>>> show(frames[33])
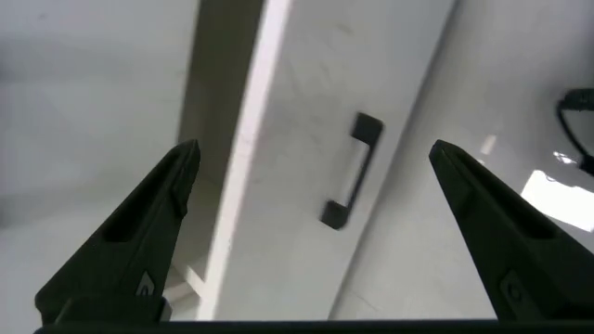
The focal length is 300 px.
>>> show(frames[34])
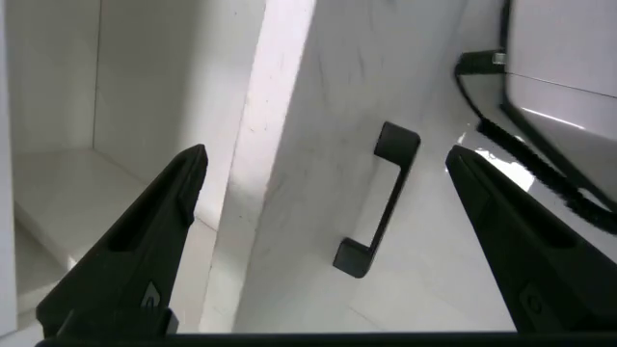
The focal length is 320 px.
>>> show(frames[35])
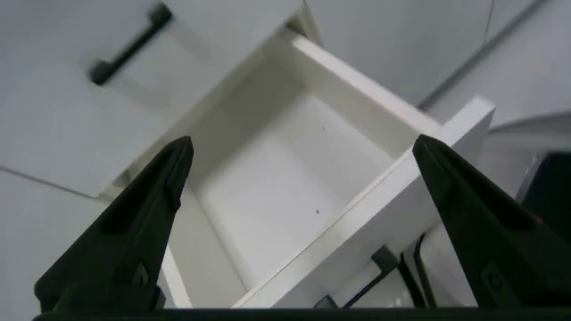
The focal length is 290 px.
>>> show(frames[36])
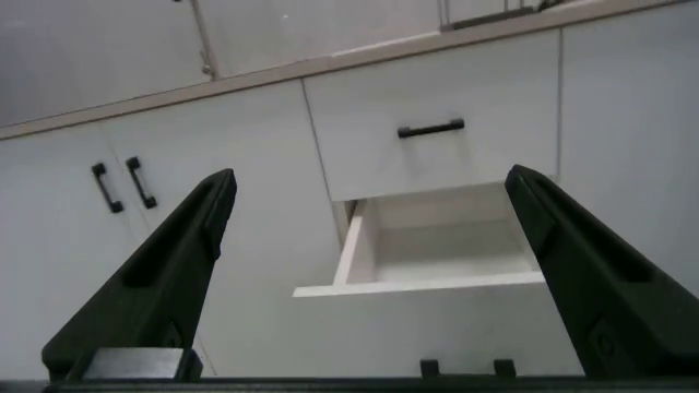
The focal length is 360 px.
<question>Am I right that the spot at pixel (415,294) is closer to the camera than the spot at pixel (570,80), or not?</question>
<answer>yes</answer>
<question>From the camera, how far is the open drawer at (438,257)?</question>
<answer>0.730 m</answer>
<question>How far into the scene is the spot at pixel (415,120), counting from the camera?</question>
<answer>0.570 m</answer>
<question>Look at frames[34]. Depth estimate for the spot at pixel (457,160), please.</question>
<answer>0.123 m</answer>
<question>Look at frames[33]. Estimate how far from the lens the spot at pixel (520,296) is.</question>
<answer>0.082 m</answer>
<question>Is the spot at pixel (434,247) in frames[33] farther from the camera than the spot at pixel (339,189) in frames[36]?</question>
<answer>no</answer>
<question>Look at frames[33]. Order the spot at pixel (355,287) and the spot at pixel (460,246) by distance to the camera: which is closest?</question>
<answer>the spot at pixel (460,246)</answer>
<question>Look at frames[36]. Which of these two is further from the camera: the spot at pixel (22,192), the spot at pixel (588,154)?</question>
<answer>the spot at pixel (22,192)</answer>
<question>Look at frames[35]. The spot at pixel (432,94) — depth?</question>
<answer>0.686 m</answer>
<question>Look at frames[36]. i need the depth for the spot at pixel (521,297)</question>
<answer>0.376 m</answer>
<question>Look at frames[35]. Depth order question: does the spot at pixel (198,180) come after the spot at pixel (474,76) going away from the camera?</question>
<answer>no</answer>
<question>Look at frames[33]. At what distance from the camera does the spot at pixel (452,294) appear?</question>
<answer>0.298 m</answer>
